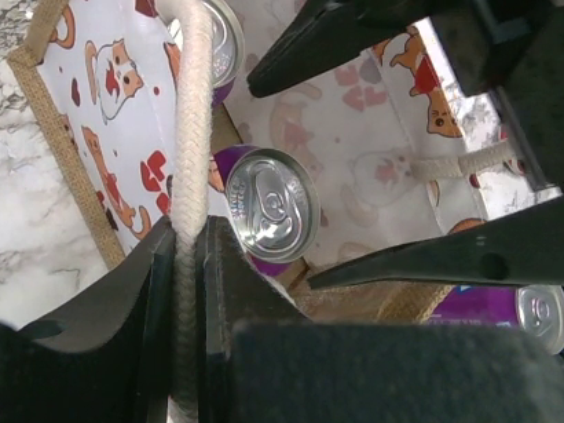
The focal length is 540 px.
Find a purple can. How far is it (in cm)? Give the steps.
Position in the image: (268, 188)
Opposite edges: (258, 147), (288, 264)
Span in pixels = √((288 − 258)² + (264 − 147)²) = 121 px
Real span ≈ 5.6 cm
Depth = focal length × real span / span in pixels = 540 × 5.6 / 121 = 25.0 cm
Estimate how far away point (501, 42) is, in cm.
16.4
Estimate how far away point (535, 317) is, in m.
0.333
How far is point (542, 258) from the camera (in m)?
0.129
